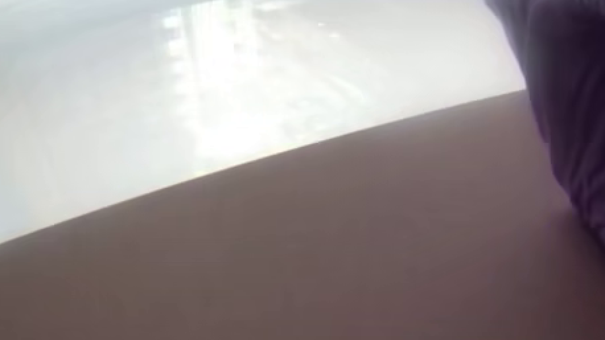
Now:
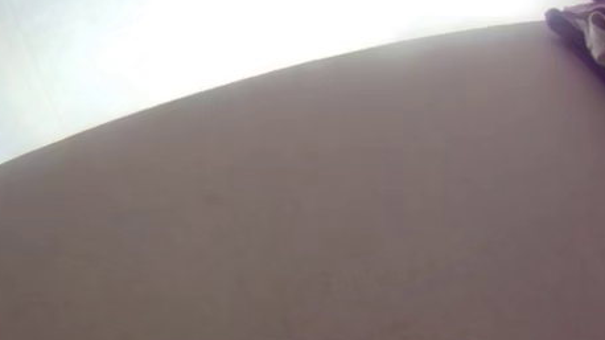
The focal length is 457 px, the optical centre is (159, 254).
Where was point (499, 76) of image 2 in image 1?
[492, 152]
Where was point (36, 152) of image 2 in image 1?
[38, 230]
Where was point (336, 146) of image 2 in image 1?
[329, 236]
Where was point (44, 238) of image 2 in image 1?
[46, 322]
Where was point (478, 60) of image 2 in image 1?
[472, 135]
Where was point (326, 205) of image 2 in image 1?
[317, 299]
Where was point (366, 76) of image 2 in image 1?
[361, 158]
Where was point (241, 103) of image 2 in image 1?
[238, 188]
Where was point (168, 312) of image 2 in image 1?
out of view
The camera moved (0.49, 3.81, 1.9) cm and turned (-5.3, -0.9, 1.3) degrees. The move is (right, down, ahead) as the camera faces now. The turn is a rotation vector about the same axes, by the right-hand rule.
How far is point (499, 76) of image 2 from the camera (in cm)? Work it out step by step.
Match in image 1: (492, 152)
Lens distortion: too large to triangulate
Depth: about 39.0 cm
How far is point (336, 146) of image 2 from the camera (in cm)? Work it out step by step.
Match in image 1: (329, 236)
Lens distortion: too large to triangulate
Depth: about 36.9 cm
